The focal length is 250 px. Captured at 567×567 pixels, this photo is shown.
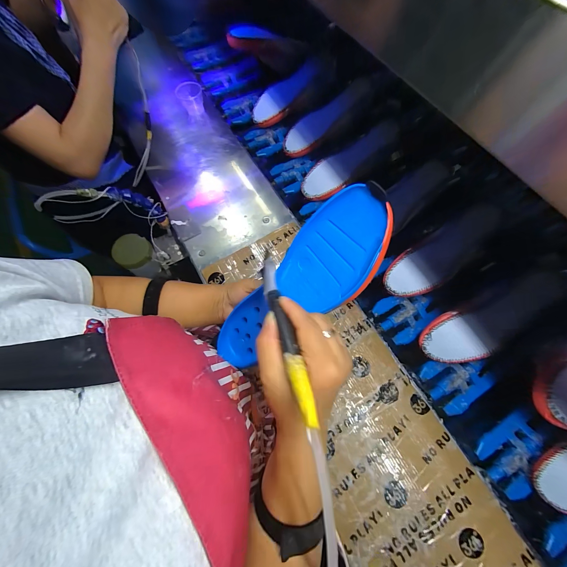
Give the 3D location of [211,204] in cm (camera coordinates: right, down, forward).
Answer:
(-16.4, -17.8, 56.2)

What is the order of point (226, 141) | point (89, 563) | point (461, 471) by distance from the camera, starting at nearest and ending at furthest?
1. point (89, 563)
2. point (461, 471)
3. point (226, 141)

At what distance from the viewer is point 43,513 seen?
0.400ft

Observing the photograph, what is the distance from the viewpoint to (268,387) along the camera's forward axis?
197 mm

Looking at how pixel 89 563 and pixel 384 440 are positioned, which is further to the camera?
pixel 384 440

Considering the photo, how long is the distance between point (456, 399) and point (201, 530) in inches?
18.57

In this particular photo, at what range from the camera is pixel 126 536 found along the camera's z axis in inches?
5.59

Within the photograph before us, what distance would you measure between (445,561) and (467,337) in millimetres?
322

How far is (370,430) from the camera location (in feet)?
1.311

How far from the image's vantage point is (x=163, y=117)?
65.9 centimetres

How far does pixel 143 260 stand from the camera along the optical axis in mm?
519

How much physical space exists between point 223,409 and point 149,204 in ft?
1.435

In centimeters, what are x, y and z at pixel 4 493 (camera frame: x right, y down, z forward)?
(-13.1, 9.9, 11.7)

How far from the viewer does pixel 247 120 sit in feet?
2.320

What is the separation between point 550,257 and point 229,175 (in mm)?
769

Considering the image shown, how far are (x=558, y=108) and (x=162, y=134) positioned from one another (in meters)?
0.809

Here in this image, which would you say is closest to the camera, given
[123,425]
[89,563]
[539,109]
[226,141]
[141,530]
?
[89,563]

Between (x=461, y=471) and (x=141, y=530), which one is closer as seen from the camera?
(x=141, y=530)

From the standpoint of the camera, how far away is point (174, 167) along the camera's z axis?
61.3 cm

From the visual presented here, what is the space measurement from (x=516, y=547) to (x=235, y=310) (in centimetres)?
52.0

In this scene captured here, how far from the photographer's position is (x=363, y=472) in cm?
38.1

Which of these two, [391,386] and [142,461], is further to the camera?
[391,386]

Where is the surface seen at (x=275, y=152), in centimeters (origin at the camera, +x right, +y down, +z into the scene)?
(-2.2, -35.6, 67.2)
